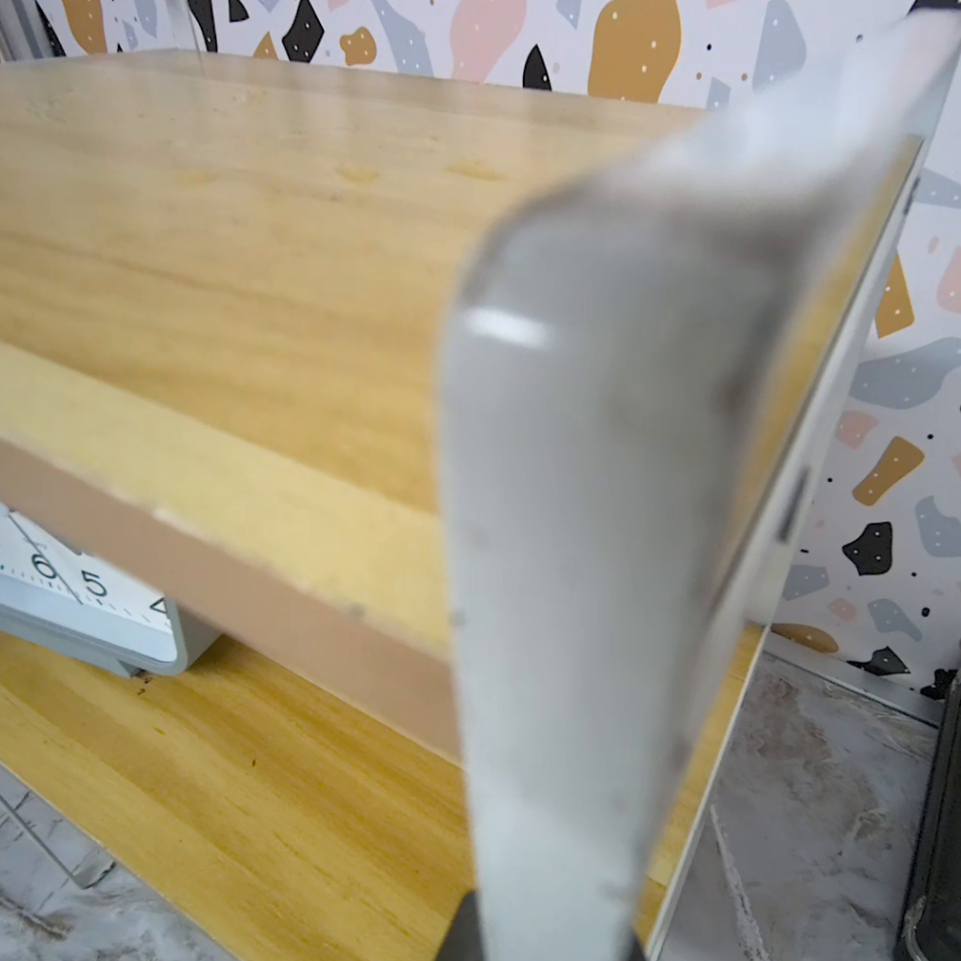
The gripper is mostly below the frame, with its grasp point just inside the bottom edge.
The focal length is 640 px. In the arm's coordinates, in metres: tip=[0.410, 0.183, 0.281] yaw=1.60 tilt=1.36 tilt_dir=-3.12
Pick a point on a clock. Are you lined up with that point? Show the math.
Clock: at (16, 579)
Spot straight below the gripper: below the image
Error right in the image ≈ -0.205 m
Error up in the image ≈ 0.146 m
Image right, in the arm's axes = (cos(yaw), sin(yaw)) = (cos(1.60), sin(1.60)) = (-0.029, 1.000)
Image up, in the arm's axes = (-sin(yaw), cos(yaw)) = (-1.000, -0.029)
Move = error right × image right + error up × image up = -0.205 × (-0.029, 1.000) + 0.146 × (-1.000, -0.029) = (-0.140, -0.209) m
Target = tip + move = (0.410, 0.183) + (-0.140, -0.209) = (0.270, -0.026) m
Length of the move = √((-0.140)² + (-0.209)²) = 0.252 m
Lined up (within 0.02 m)? 0.252 ≥ 0.02, so no
